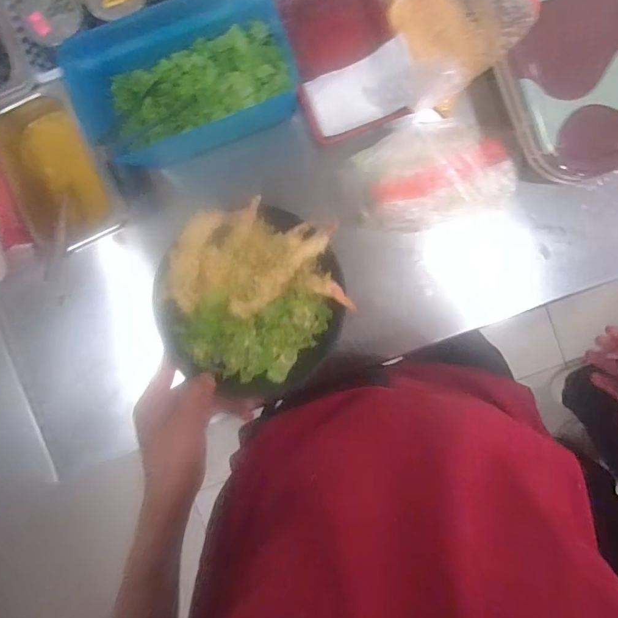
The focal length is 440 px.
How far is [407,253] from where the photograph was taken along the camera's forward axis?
1.730 ft

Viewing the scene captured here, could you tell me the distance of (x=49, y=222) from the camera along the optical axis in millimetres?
503

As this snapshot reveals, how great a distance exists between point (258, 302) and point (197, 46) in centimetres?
30.4

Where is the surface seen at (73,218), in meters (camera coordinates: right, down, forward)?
(-0.275, -0.108, 0.521)

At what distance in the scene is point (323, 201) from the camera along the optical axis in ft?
1.730

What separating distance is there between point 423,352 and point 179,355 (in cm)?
36.4

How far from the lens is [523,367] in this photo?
51.58 inches

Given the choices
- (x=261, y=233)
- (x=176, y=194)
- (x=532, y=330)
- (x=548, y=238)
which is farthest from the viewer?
(x=532, y=330)

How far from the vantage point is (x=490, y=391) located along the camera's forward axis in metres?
0.539

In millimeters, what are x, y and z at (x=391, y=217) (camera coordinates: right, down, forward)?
(85, -95, 443)

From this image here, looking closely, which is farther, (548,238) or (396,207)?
(548,238)

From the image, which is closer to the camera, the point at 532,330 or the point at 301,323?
the point at 301,323

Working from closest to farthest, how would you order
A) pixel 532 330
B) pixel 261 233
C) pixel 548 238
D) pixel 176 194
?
pixel 261 233
pixel 548 238
pixel 176 194
pixel 532 330

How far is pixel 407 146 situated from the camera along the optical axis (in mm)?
439

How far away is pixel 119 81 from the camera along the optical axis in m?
0.470

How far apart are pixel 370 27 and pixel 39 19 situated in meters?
0.359

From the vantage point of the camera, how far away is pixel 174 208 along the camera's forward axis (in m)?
0.593

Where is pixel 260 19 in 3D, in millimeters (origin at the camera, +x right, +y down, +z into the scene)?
(-54, -318, 456)

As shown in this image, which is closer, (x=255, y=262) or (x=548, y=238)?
(x=255, y=262)

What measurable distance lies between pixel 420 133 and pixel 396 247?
0.142m

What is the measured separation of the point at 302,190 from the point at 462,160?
0.188 m

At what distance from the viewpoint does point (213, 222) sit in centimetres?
42.5

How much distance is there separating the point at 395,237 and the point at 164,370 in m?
0.294
